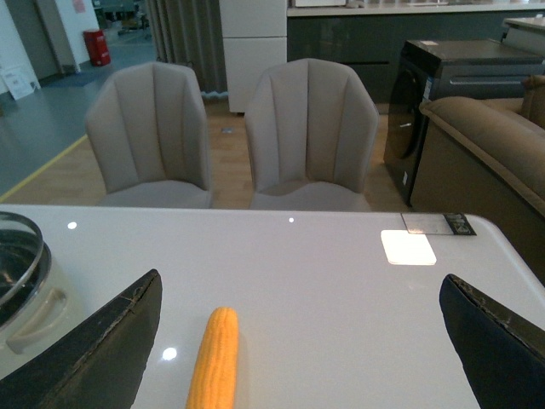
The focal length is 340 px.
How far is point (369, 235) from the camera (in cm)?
67.5
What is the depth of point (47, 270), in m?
0.40
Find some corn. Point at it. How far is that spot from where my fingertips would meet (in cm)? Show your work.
Where the fingertips would meet: pixel (299, 284), depth ≈ 10.0 cm
Corn: pixel (215, 362), depth ≈ 38.3 cm
Ahead = object depth - fingertip depth = 38.3 - 10.0 = 28.3 cm
Right of the fingertips ≈ -7.4 cm
Down from the fingertips ≈ 15.2 cm
Straight-line distance = √(ahead² + right² + down²) = √(28.3² + (-7.4)² + 15.2²) = 33.0 cm
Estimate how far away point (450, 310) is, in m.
0.10
